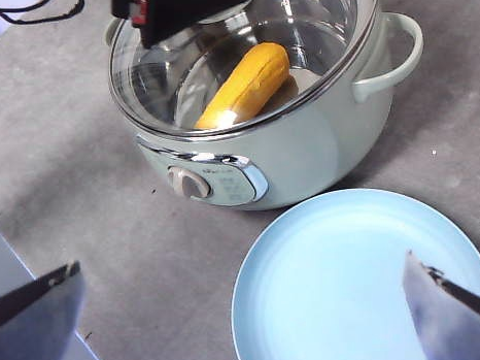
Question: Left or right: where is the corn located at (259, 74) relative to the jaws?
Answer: Right.

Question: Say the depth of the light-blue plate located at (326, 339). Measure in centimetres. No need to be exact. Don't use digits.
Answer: Nine centimetres.

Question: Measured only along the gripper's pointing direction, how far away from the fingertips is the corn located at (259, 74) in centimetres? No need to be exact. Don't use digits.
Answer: Thirty-two centimetres.

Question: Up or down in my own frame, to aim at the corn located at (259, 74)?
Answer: Up.

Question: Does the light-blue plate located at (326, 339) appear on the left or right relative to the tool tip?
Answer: Right.

